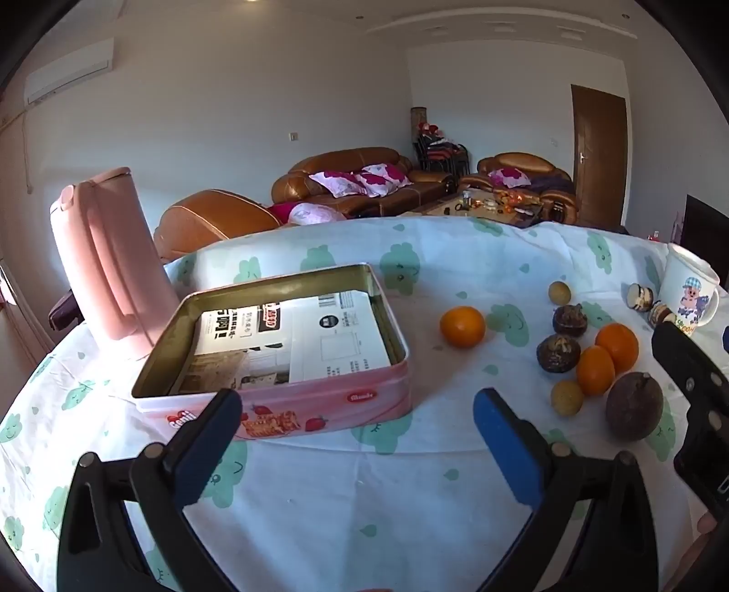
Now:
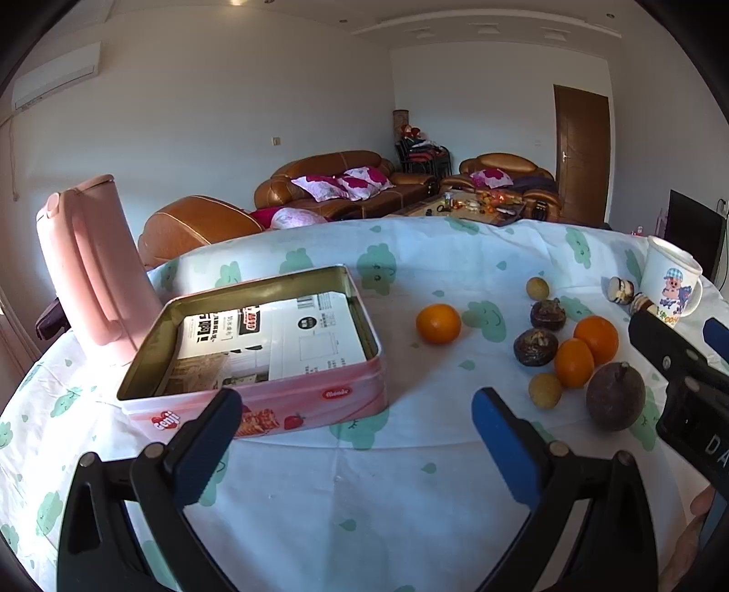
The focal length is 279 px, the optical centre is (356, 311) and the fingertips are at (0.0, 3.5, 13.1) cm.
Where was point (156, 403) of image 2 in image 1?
[172, 402]
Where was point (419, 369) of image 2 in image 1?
[443, 373]
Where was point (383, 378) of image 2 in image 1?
[409, 382]
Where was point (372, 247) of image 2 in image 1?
[395, 246]
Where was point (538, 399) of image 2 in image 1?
[559, 406]
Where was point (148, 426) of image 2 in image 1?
[164, 425]
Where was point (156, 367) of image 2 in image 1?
[172, 362]
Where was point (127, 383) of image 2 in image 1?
[143, 379]
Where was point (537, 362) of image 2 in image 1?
[560, 369]
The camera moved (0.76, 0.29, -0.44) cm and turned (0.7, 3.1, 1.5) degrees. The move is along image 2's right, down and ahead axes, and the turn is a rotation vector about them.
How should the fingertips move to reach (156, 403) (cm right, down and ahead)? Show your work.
In image 1: (172, 402)
Lens distortion: too large to triangulate
Depth by eye ≈ 14.2 cm
Right of the camera ≈ -13.1 cm
Down from the camera ≈ 6.1 cm
Offset = (right, down, depth) - fingertips = (-13.1, 6.1, 14.2) - (0.0, 3.5, 13.1) = (-13.1, 2.6, 1.1) cm
Would closing now pinch that exact spot? no
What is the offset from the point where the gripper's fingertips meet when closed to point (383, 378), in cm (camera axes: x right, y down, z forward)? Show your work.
In image 1: (409, 382)
Lens distortion: small
Corrected for the turn = (409, 382) rotated by (-0.7, -3.1, -1.5) degrees = (396, 384)
Disparity in x = 396 - 383 = 13 px
Pixels from centre = 396 - 356 = 40 px
Depth = (focal length × move right - pixels from centre × move ahead) / disparity = (279 × 0.76 - 40 × (-0.44)) / 13 = (212.04 - (-17.6)) / 13 = 229.64 / 13 = 17.7 cm
Right of the camera ≈ 1.8 cm
Down from the camera ≈ 4.4 cm
Offset = (right, down, depth) - fingertips = (1.8, 4.4, 17.7) - (0.0, 3.5, 13.1) = (1.8, 0.9, 4.6) cm
Would closing now pinch that exact spot? no
